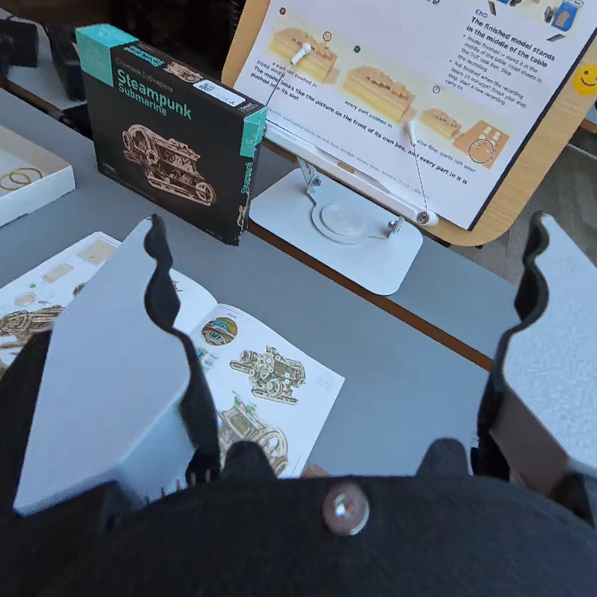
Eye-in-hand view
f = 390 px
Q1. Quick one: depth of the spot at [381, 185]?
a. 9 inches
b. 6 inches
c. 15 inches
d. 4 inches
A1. c

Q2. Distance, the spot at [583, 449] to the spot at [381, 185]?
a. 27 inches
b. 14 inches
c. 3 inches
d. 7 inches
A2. b

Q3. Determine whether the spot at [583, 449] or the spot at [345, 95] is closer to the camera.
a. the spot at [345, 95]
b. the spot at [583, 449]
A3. b

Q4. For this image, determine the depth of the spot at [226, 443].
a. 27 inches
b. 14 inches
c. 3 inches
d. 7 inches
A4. b

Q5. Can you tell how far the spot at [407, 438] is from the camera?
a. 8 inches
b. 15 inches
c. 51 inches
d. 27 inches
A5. b

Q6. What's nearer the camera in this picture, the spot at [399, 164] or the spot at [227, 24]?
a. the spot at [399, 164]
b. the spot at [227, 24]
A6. a

